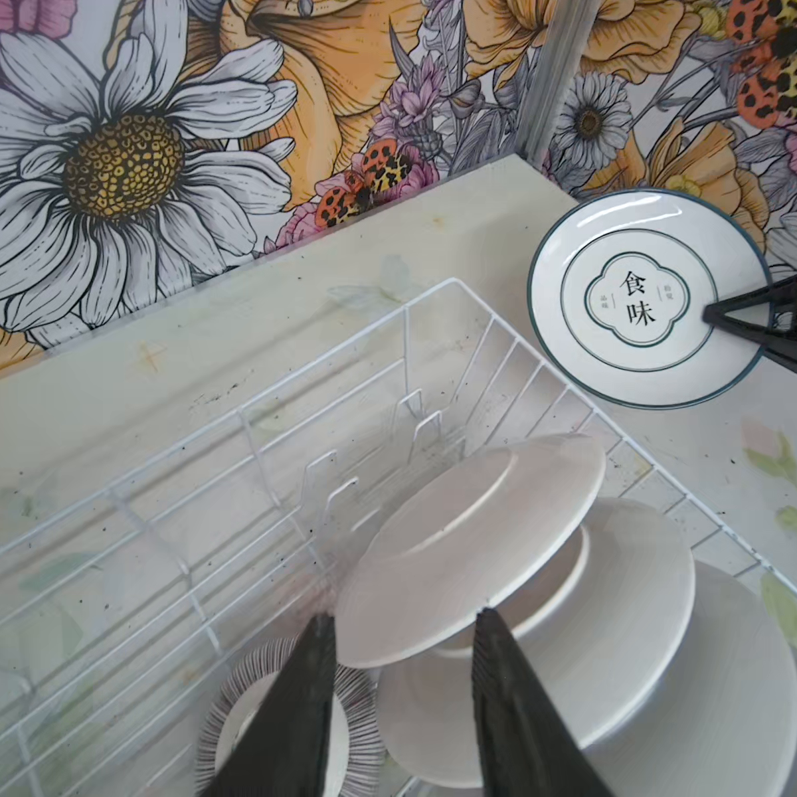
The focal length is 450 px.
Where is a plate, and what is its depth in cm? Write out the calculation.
Pixel: (641, 256)
Edges: (632, 406), (662, 191)
Span in pixels = sqrt((662 - 632)^2 + (406 - 191)^2) = 217 px
Real span ≈ 19.3 cm
Distance from the camera = focal length * real span / span in pixels = 450 * 19.3 / 217 = 40.0 cm
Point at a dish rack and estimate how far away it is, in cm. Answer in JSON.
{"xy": [34, 682], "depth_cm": 30.0}
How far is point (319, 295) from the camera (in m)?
0.50
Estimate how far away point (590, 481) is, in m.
0.22
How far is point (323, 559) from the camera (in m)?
0.36
